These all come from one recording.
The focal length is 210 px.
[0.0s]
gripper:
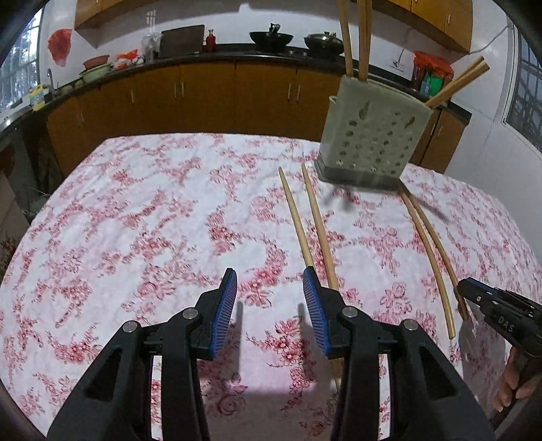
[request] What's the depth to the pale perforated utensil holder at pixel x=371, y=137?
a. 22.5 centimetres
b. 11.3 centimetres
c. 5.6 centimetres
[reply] a. 22.5 centimetres
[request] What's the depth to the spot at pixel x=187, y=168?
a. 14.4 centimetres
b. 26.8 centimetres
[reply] b. 26.8 centimetres
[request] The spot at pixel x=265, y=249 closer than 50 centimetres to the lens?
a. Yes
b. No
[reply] a. Yes
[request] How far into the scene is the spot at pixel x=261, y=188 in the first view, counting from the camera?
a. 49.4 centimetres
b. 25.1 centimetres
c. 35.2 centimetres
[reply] b. 25.1 centimetres
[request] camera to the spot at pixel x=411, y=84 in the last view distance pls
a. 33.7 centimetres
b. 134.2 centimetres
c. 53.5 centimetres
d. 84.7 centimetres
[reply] b. 134.2 centimetres
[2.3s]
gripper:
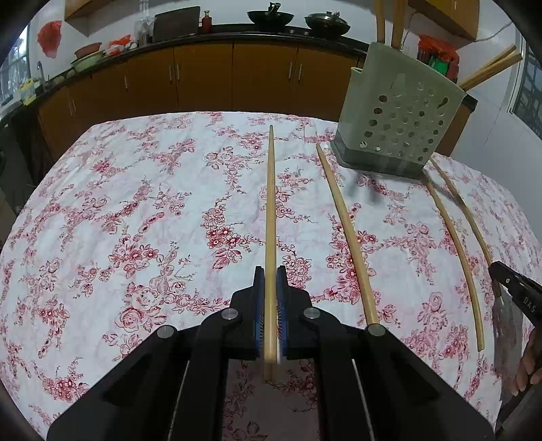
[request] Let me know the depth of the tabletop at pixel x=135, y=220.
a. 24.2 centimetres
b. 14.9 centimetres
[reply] b. 14.9 centimetres
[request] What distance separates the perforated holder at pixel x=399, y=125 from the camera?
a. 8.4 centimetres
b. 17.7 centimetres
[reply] b. 17.7 centimetres
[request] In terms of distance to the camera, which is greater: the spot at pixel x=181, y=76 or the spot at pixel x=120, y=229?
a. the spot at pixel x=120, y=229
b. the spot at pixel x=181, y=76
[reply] b. the spot at pixel x=181, y=76
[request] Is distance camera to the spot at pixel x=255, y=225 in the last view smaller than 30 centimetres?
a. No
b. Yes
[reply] b. Yes
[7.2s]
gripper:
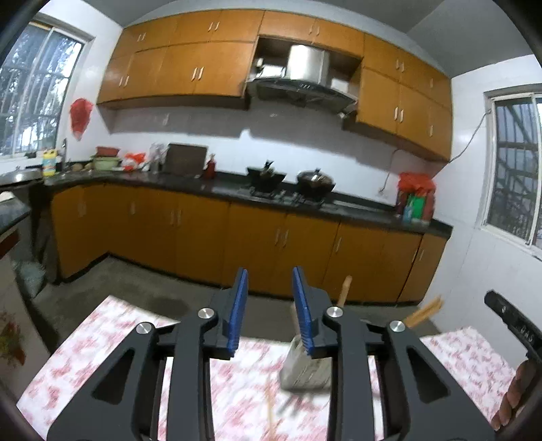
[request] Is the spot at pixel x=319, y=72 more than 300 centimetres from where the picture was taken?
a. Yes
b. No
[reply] b. No
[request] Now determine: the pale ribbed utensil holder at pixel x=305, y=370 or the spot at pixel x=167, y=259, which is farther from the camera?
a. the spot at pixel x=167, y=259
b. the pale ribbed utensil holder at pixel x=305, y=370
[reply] a. the spot at pixel x=167, y=259
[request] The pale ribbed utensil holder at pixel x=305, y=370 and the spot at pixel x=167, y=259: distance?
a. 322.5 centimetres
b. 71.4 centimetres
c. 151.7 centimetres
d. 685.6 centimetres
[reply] c. 151.7 centimetres
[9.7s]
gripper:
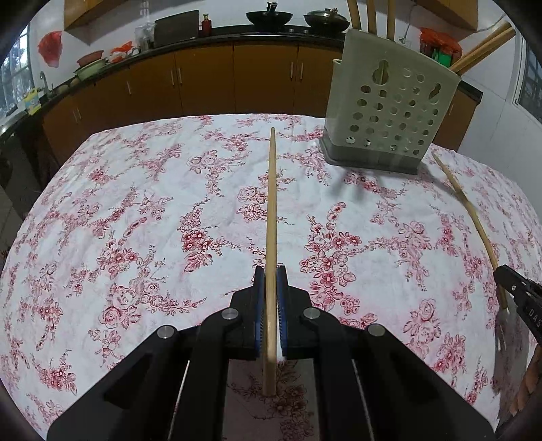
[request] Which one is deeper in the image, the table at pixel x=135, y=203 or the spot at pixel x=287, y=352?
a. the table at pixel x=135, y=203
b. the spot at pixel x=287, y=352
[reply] a. the table at pixel x=135, y=203
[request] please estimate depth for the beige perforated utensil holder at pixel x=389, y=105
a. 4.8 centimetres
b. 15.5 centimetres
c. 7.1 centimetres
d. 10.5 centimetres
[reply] b. 15.5 centimetres
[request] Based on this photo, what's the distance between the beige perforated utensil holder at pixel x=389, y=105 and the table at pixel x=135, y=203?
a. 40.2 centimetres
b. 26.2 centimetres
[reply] b. 26.2 centimetres
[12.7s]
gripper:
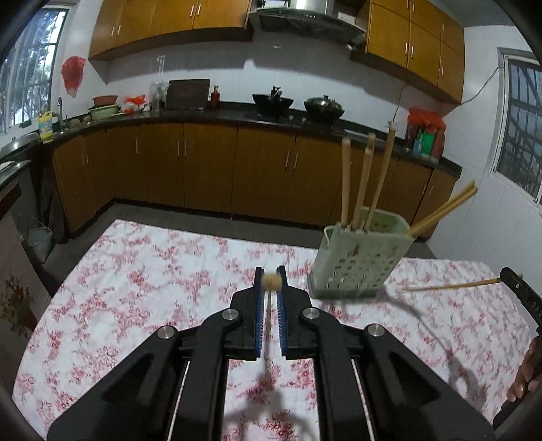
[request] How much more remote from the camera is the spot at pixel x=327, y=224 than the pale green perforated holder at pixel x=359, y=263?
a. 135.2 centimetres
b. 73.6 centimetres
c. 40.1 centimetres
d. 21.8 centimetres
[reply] a. 135.2 centimetres
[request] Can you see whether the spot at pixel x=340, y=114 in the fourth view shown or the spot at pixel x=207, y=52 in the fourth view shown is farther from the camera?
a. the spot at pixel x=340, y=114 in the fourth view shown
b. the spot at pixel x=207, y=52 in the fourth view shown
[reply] b. the spot at pixel x=207, y=52 in the fourth view shown
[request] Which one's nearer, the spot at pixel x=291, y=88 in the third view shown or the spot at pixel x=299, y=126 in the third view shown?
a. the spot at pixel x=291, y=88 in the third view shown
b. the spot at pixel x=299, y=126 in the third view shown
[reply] a. the spot at pixel x=291, y=88 in the third view shown
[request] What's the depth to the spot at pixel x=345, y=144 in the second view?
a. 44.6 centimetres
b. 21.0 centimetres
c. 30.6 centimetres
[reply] b. 21.0 centimetres
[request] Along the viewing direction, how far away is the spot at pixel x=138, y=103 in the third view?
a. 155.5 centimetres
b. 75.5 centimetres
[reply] a. 155.5 centimetres
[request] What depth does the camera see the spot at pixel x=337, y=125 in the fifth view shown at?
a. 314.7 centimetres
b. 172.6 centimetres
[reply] b. 172.6 centimetres
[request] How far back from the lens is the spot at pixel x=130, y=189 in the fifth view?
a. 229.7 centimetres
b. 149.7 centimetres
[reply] b. 149.7 centimetres
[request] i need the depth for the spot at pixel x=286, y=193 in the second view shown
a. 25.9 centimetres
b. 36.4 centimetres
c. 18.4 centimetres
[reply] c. 18.4 centimetres
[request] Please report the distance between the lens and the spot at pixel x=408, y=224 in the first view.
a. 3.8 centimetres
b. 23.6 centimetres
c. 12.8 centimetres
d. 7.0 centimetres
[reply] b. 23.6 centimetres
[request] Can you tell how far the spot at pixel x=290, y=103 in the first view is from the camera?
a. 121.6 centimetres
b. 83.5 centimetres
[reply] a. 121.6 centimetres
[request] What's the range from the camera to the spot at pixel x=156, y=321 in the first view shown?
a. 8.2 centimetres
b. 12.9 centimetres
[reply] b. 12.9 centimetres
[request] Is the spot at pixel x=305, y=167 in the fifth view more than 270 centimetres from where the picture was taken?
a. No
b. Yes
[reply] a. No
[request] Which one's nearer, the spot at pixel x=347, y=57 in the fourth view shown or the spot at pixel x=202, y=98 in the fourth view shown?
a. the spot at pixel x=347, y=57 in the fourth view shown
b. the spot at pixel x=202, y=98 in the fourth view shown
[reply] a. the spot at pixel x=347, y=57 in the fourth view shown
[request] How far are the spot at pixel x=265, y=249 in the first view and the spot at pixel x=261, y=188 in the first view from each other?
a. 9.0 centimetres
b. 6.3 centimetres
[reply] a. 9.0 centimetres
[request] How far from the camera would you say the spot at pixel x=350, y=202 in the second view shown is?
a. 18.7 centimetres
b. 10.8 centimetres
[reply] a. 18.7 centimetres
